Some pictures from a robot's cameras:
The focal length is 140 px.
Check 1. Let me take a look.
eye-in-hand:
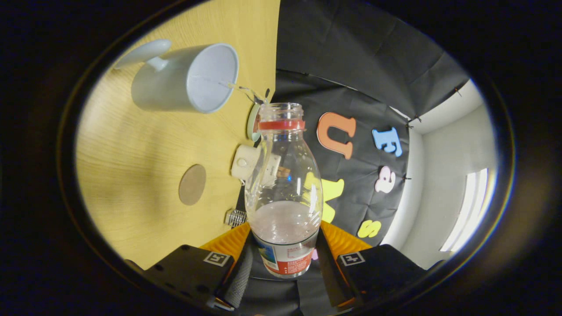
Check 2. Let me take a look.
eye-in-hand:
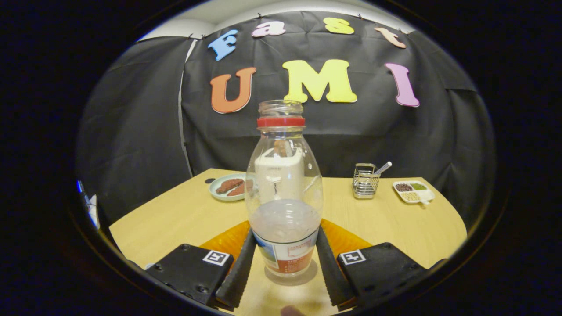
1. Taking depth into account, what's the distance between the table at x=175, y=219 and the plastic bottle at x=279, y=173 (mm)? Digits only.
472
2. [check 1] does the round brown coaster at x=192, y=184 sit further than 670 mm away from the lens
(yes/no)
no
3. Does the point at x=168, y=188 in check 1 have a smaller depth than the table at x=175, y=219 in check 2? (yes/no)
yes
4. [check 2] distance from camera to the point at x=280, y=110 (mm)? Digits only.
88
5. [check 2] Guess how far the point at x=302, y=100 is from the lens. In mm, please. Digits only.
595
